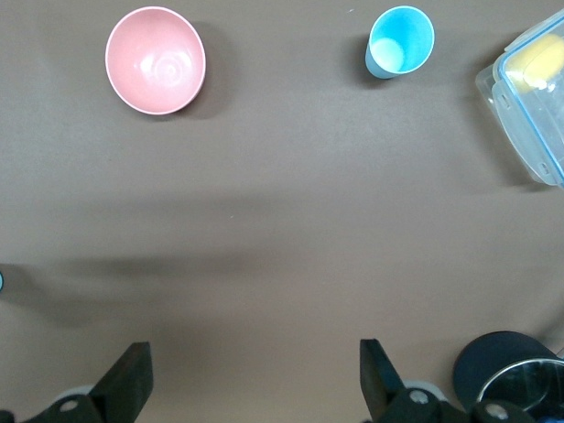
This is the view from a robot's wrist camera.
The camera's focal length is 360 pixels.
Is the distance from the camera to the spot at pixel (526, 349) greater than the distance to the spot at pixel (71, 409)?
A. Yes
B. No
A

